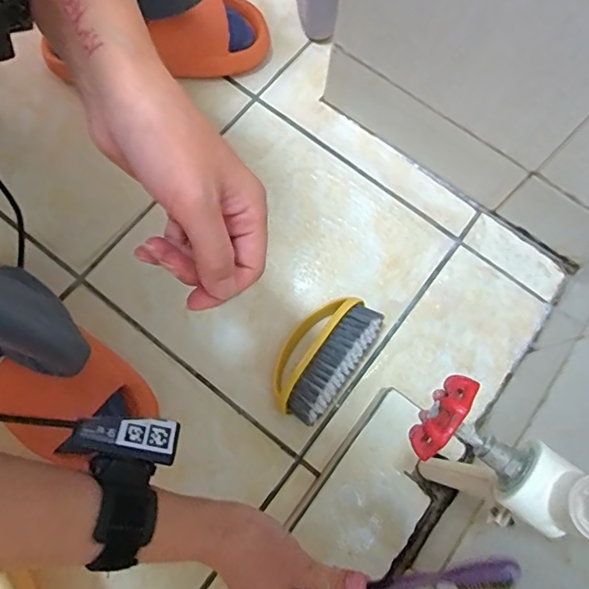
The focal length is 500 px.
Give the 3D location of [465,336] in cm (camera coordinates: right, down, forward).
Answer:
(19.1, 4.6, 55.7)

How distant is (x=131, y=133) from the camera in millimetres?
229

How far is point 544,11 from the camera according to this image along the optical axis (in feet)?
1.214

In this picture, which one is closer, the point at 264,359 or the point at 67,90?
the point at 264,359

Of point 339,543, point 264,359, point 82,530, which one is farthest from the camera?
point 264,359

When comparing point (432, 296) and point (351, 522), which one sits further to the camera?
point (432, 296)

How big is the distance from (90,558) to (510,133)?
1.604 ft

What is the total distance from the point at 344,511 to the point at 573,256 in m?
0.378

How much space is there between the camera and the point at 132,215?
0.587m

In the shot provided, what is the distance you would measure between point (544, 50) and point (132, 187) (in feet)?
1.463

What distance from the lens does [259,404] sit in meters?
0.527

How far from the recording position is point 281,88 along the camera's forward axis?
2.108ft

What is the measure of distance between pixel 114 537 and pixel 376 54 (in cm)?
48.2

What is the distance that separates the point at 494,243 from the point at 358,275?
170 millimetres

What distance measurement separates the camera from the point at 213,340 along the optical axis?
1.792 feet

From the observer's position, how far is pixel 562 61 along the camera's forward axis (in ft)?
1.283

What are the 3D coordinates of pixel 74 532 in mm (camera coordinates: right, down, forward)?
(-129, 139, 293)

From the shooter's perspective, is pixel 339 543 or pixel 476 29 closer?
pixel 476 29

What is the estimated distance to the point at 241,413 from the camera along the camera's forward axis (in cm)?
52.3

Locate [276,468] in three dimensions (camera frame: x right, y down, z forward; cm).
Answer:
(-1.8, 17.6, 50.5)

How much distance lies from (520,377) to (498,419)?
0.175 ft

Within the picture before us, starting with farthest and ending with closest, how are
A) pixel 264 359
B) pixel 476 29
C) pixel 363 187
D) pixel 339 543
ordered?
pixel 363 187 → pixel 264 359 → pixel 339 543 → pixel 476 29

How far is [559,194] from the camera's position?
502mm
